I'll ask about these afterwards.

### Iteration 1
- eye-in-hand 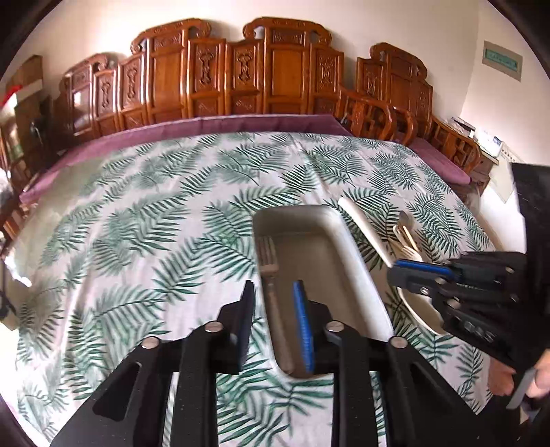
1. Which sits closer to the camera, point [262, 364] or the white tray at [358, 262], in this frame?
point [262, 364]
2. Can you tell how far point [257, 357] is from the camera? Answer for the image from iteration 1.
20.0 cm
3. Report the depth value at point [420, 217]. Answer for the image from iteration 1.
38.2 cm

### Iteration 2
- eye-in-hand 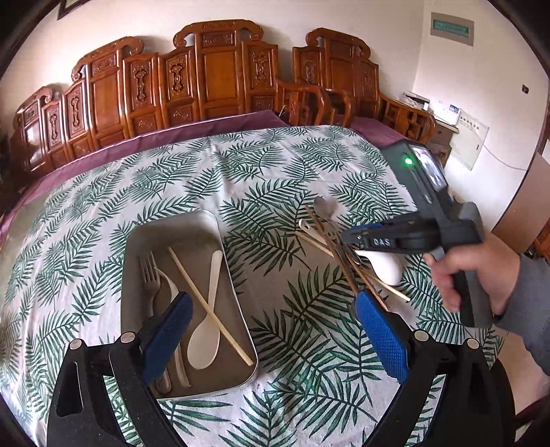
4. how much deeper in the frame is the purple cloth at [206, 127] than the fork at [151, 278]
68.9 cm

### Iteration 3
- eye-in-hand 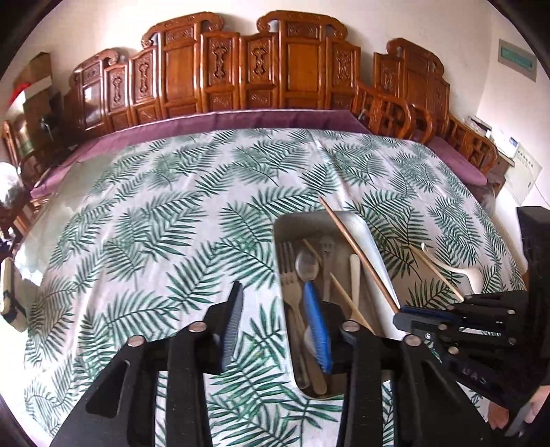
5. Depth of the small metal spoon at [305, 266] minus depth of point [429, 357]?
21.3 cm
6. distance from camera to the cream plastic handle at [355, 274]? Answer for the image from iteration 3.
25.9 cm
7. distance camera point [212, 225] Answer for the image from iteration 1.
32.5 cm
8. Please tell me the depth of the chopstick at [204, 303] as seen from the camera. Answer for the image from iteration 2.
22.1 cm
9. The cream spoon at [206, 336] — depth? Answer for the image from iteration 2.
19.3 cm
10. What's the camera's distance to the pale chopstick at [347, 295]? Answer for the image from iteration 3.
24.0 cm
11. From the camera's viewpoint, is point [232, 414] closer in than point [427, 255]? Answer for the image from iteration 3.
yes
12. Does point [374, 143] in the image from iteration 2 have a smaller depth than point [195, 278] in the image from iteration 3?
no
